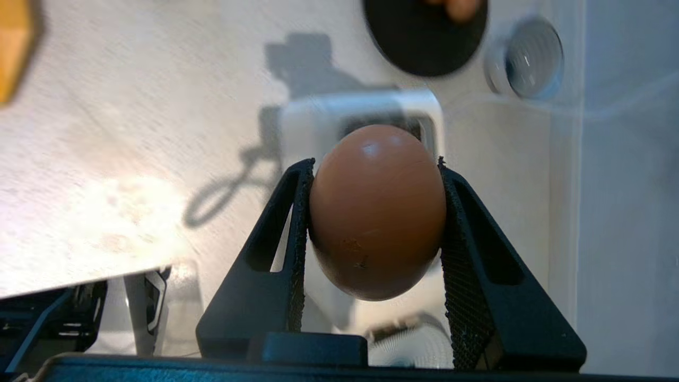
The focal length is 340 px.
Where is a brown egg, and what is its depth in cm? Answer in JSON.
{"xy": [378, 195], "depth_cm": 9.1}
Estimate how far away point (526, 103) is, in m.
0.541
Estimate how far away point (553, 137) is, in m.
0.549
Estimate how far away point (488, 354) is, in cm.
6.8
